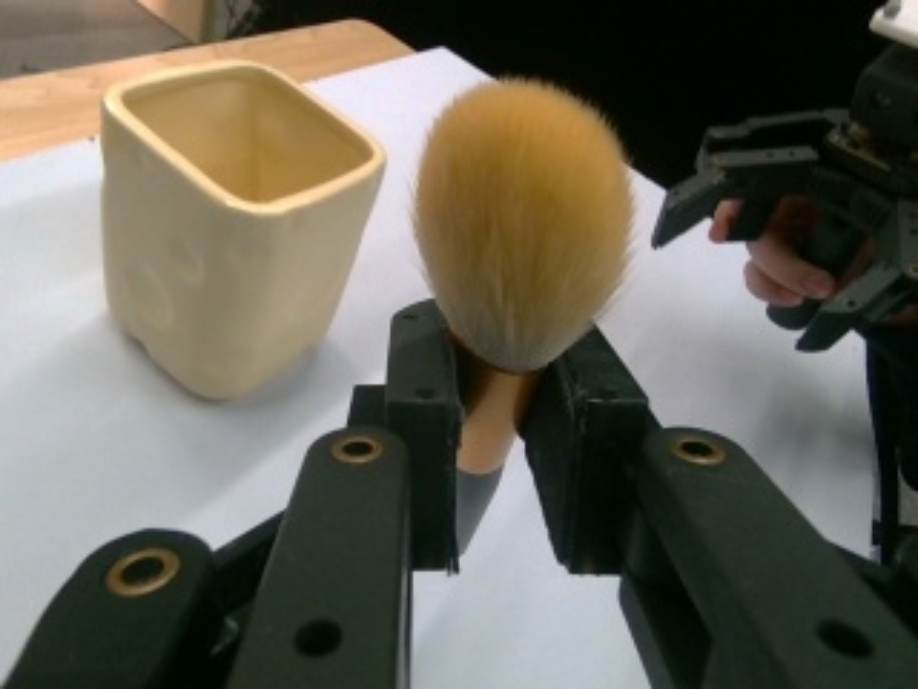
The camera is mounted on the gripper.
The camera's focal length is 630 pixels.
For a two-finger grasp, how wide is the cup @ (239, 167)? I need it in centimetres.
9.8cm.
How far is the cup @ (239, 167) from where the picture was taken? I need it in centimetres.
28.4cm.
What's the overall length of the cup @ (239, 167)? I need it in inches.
5.4in.
